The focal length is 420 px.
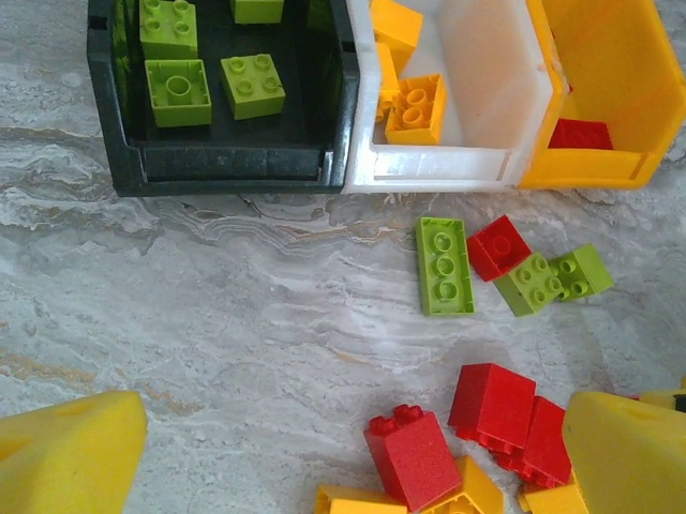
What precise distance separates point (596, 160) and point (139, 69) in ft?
0.987

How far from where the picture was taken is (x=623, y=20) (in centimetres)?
31.7

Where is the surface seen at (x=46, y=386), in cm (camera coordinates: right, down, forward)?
(-14.6, 6.2, 20.1)

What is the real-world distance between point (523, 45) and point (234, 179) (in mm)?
192

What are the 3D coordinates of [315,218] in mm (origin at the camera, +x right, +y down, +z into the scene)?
(-21, -24, 266)

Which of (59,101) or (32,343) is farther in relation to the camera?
(59,101)

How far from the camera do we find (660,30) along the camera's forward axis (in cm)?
29.7

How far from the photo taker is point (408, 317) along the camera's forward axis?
10.45 inches

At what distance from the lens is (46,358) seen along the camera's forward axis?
0.204 meters

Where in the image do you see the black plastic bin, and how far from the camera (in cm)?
(230, 166), 22.1 cm

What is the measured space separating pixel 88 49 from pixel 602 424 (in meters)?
0.218

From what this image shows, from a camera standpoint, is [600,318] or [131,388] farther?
[600,318]

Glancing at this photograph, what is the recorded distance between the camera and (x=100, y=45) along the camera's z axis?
0.174m

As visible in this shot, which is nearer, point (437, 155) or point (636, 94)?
point (437, 155)

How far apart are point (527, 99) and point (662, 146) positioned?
0.127 meters

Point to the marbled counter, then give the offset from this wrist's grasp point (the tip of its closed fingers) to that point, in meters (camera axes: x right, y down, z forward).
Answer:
(214, 321), offset (-0.075, 0.000, 0.139)

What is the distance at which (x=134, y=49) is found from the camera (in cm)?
22.8

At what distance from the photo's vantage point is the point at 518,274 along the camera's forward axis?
27.3cm

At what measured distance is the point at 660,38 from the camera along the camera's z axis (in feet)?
0.968
